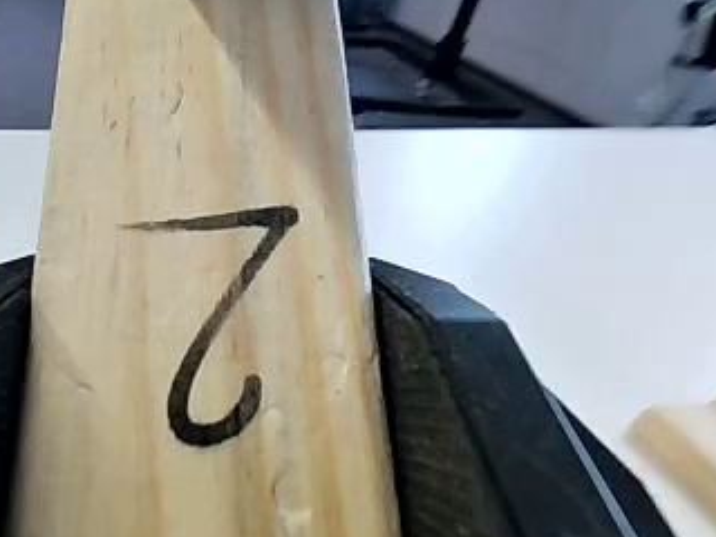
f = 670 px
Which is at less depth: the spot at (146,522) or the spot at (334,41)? the spot at (146,522)
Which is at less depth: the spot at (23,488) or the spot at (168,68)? the spot at (23,488)
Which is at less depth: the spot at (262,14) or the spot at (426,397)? the spot at (426,397)
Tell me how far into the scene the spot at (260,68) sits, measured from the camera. 9.2 cm
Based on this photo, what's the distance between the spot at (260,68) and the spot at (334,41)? 1.2 cm
